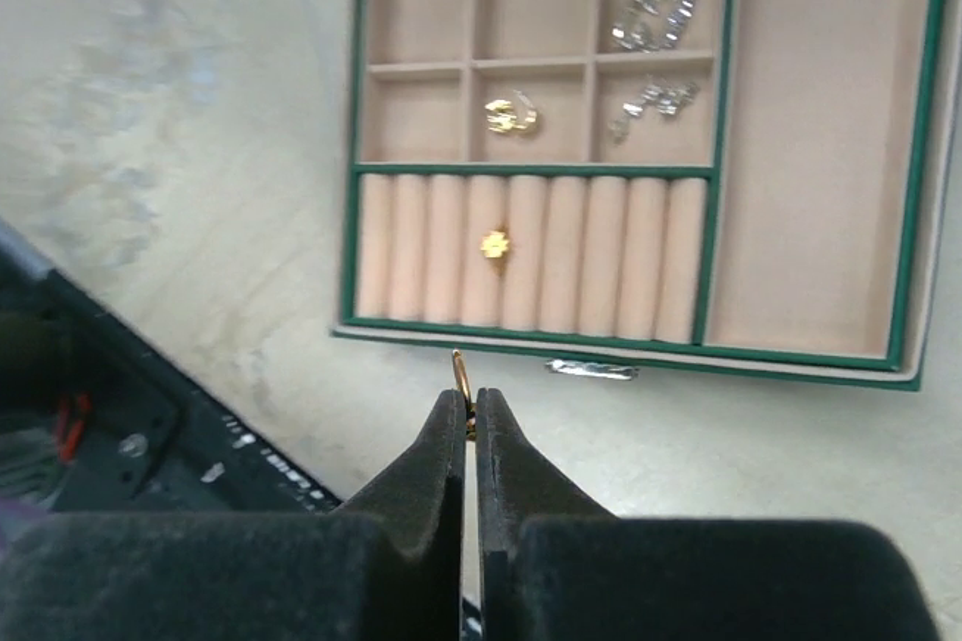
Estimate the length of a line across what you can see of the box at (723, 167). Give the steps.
True size ~ 22.1 cm
Edges: (350, 142), (944, 182)
Size in the image = sqrt((944 - 350)**2 + (182 - 142)**2) = 595 px
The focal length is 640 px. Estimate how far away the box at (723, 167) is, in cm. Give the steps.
Depth = focal length * true size / size in the image = 640 * 22.1 / 595 = 23.8 cm
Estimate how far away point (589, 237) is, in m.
0.251
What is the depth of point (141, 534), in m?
0.034
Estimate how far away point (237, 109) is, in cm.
35.1
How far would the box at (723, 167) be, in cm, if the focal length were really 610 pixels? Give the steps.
Depth = focal length * true size / size in the image = 610 * 22.1 / 595 = 22.7 cm
